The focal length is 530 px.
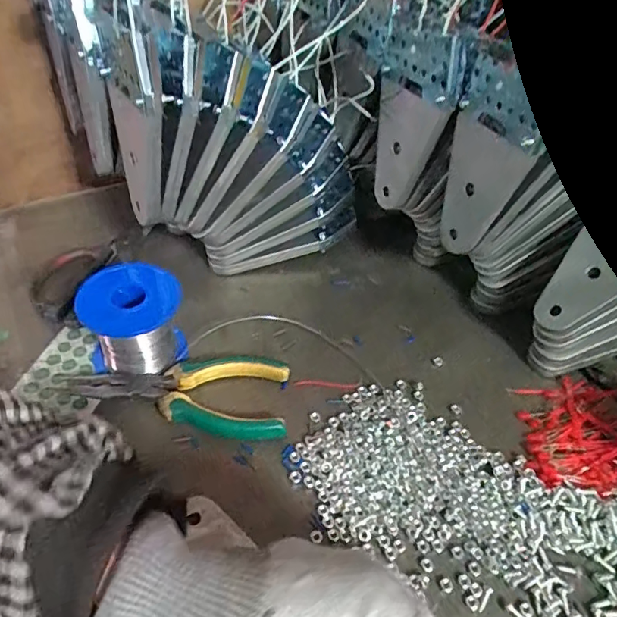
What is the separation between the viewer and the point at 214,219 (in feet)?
1.315

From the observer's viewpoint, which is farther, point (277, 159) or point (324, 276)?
point (324, 276)

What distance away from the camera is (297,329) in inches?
16.38

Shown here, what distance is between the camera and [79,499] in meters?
0.198

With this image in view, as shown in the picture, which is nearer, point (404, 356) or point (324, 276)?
point (404, 356)

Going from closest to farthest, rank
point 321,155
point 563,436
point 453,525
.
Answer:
1. point 453,525
2. point 563,436
3. point 321,155

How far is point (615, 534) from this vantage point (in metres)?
0.324

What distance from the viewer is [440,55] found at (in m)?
0.345

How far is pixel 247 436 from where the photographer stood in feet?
1.141

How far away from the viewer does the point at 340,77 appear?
0.433 metres

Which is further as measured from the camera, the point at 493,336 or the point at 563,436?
the point at 493,336

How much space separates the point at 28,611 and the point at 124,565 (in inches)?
1.49

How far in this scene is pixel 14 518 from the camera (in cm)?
18.4

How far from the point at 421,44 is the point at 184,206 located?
0.197 metres

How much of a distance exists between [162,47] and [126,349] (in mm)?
193

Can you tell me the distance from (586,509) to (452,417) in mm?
98

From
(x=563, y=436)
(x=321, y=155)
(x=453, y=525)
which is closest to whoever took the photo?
(x=453, y=525)

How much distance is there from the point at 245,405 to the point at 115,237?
0.206m

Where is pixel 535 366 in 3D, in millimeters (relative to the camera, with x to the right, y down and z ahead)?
(181, 46, 420)

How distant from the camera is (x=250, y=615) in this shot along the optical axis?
17.6 centimetres

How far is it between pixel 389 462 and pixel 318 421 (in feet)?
0.183

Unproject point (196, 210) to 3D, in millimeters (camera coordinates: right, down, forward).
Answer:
(-82, -72, 387)

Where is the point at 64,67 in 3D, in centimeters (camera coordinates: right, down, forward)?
(-18.4, -18.1, 39.6)
